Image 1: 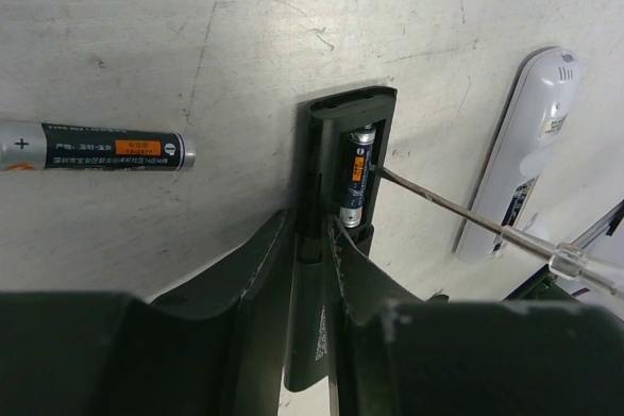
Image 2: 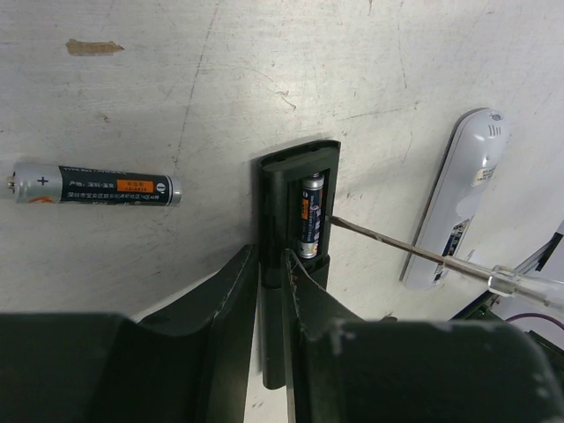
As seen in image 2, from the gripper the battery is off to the left.
